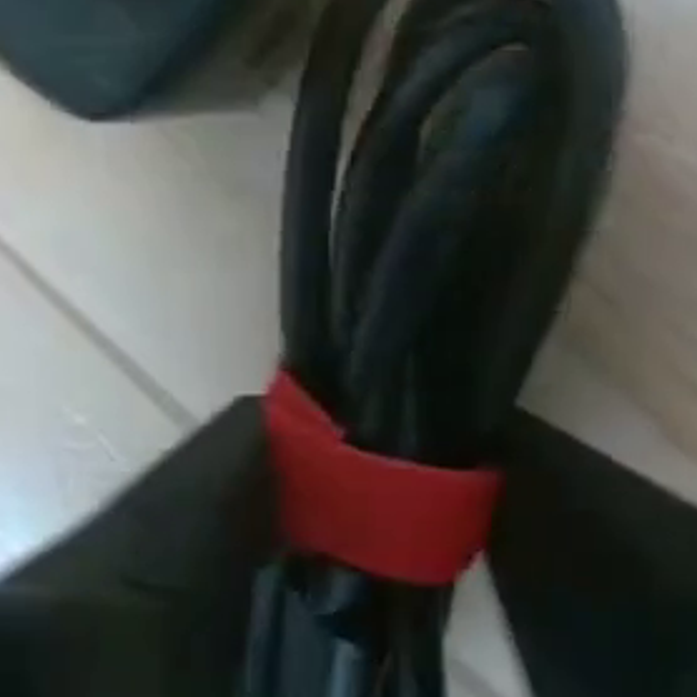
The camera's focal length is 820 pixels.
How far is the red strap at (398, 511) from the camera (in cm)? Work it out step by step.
Real span ≈ 2.6 cm
Endpoints: (270, 450), (478, 550)
Apparent span = √((478 − 270)² + (550 − 450)²) = 231 px
Distance from the camera = focal length × real span ÷ apparent span = 820 × 2.6 ÷ 231 = 9.2 cm
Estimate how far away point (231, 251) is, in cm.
10.7
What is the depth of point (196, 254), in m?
0.108
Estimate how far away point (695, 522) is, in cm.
7.0
